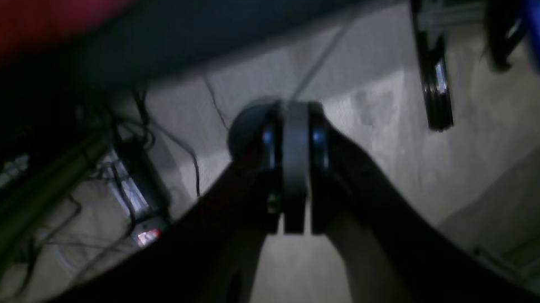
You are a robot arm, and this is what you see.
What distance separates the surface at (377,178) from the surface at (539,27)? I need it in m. approx. 0.25 meters
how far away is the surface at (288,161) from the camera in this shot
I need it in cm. approx. 9 centimeters
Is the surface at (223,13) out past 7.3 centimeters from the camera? yep
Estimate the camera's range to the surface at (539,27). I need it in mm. approx. 213 millimeters
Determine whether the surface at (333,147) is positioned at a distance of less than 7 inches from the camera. yep
